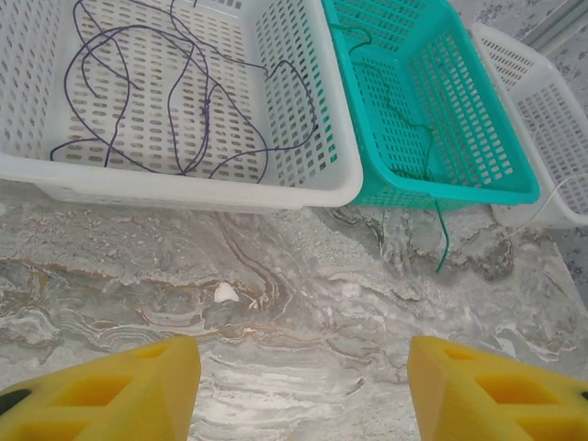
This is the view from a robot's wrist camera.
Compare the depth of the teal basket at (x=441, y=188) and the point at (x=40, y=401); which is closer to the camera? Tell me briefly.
The point at (x=40, y=401), it seems.
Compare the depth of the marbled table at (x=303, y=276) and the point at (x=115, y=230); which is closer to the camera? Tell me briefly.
The point at (x=115, y=230), it seems.
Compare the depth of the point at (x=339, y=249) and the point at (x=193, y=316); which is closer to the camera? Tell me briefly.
The point at (x=193, y=316), it seems.
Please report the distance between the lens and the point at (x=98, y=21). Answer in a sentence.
That's 36 centimeters.
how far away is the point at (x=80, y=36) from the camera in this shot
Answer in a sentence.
It's 33 centimeters away.
